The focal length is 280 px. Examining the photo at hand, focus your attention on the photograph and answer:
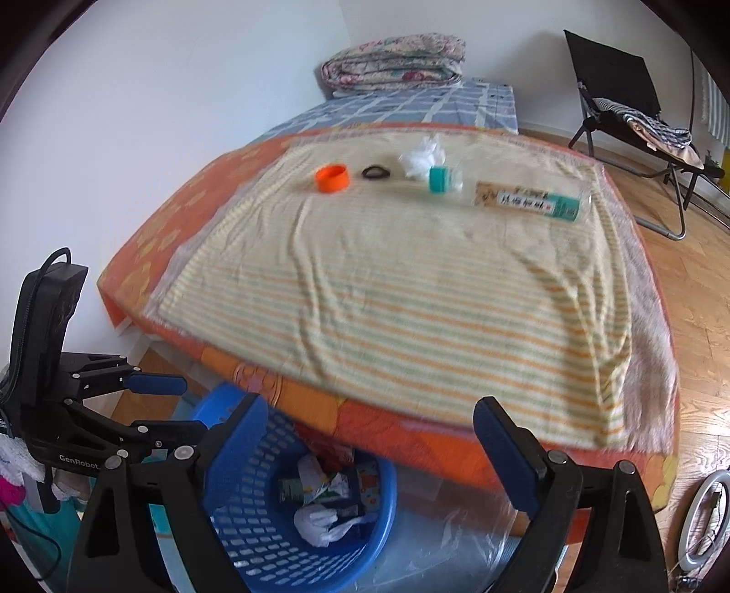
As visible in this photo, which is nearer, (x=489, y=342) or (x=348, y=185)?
(x=489, y=342)

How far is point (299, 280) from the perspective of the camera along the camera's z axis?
10.52 inches

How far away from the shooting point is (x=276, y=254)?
0.298 meters

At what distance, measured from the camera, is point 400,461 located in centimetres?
16.8

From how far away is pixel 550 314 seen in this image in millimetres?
195

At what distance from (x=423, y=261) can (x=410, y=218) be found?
7.0 cm

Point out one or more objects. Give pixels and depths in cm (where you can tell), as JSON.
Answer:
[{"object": "blue perforated basket", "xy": [256, 515], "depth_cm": 31.7}, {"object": "orange cap", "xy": [332, 178], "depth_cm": 34.2}, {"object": "black ring", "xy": [376, 172]}, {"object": "bed", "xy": [410, 292], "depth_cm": 23.3}, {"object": "clear bottle", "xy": [515, 195]}, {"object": "white tissue wad", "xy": [421, 157], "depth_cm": 31.5}]

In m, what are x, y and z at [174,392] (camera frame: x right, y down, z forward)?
(-0.167, 0.065, 0.194)

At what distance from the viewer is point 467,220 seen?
10.85 inches

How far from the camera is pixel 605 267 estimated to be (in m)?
0.209

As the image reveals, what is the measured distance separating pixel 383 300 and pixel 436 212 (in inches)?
5.24

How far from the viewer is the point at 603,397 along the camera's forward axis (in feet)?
0.468

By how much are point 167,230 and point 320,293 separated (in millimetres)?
515

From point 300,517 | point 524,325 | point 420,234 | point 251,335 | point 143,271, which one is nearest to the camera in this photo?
point 524,325

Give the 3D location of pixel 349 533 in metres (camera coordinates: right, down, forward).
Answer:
(-0.029, 0.330, 0.335)

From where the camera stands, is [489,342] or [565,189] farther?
[565,189]

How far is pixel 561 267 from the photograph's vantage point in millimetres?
220

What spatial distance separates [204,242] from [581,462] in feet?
1.632
